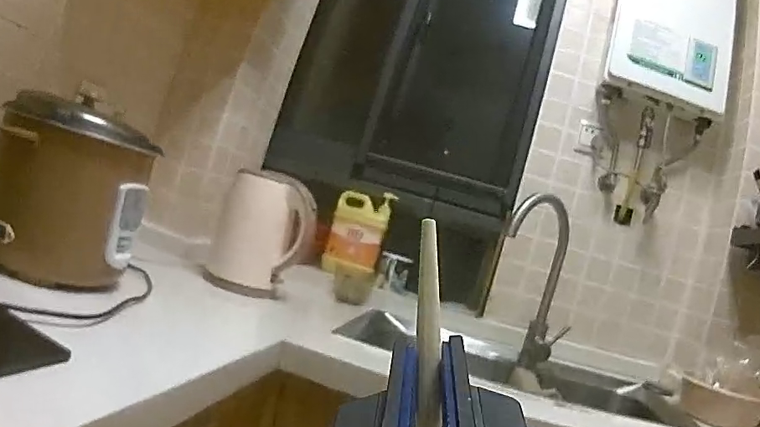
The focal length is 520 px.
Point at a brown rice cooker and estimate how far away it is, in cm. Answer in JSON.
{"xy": [71, 196], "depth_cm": 54.0}
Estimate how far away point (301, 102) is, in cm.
144.5
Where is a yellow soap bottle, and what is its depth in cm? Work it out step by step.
Position in the image: (354, 234)
Edges: (349, 266), (367, 196)
Size in the image = sqrt((367 - 349)^2 + (266 - 196)^2) = 72 px
Physical size: about 19.2 cm
Distance = focal length * physical size / size in the image = 520 * 19.2 / 72 = 138.7 cm
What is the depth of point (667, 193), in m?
1.280
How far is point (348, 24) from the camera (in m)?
1.461
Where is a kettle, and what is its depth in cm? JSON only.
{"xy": [260, 229], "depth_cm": 95.1}
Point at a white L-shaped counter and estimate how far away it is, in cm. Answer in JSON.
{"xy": [180, 372], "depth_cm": 48.0}
